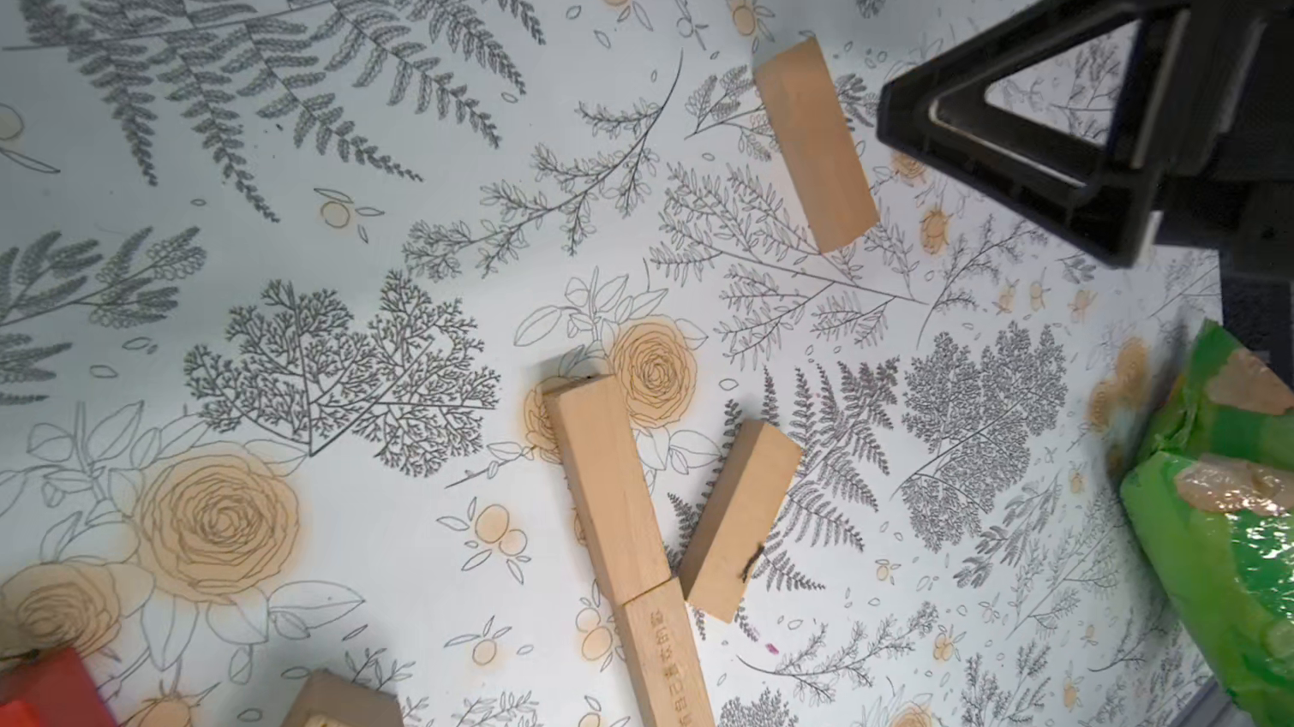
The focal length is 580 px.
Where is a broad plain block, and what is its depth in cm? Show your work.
Location: (761, 465)
Endpoints: (699, 608), (777, 429)
Apparent span = sqrt((777 - 699)^2 + (608 - 429)^2) = 195 px
Real span: about 7.4 cm
Depth = focal length * real span / apparent span = 580 * 7.4 / 195 = 22.0 cm
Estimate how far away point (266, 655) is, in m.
0.17
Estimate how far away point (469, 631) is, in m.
0.20
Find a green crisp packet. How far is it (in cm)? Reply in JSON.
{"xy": [1246, 494], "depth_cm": 32.4}
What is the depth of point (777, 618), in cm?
26.1
